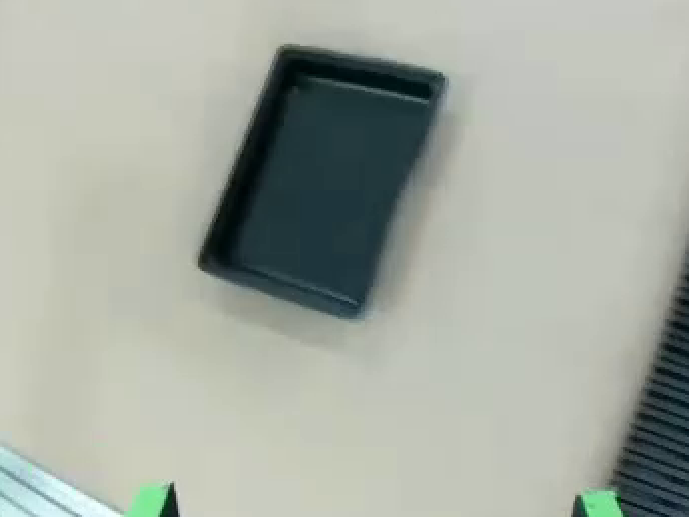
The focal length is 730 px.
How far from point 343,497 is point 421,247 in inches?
7.45

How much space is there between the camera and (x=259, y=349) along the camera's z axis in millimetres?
535

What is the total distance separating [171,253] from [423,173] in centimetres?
21.4

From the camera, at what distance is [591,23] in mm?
507

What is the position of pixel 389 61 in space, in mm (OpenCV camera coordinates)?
(33, -147, 520)

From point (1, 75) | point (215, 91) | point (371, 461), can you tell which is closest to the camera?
point (371, 461)

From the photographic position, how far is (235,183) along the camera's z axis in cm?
53.8

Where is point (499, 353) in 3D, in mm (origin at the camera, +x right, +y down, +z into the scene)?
(107, 65, 482)

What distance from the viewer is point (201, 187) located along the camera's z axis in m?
0.579

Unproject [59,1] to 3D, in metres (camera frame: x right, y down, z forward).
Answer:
(-0.300, -0.274, 0.683)

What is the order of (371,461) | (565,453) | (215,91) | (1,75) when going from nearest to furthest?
(565,453)
(371,461)
(215,91)
(1,75)

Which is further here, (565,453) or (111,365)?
(111,365)

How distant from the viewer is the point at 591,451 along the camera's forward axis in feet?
1.476

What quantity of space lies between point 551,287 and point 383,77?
0.198 meters

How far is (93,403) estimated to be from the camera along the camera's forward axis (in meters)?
0.570

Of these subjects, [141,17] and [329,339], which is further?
[141,17]

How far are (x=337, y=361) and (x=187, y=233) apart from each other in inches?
6.57

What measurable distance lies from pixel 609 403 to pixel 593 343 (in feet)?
0.139

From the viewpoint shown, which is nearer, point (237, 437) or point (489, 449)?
point (489, 449)

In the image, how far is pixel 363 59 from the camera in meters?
0.526

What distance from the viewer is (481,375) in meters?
0.483

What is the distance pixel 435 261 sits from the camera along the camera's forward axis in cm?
50.9

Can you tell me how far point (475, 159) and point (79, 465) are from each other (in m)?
0.409
